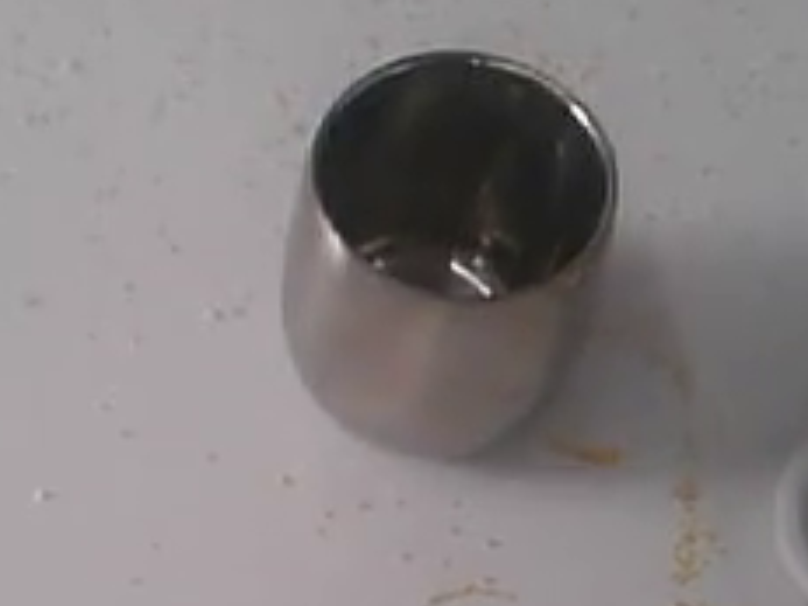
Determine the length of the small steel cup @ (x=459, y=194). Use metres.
0.090m, roughly.
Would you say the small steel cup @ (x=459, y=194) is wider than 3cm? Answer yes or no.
yes
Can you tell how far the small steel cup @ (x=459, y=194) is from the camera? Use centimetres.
I'd say 41.7cm.
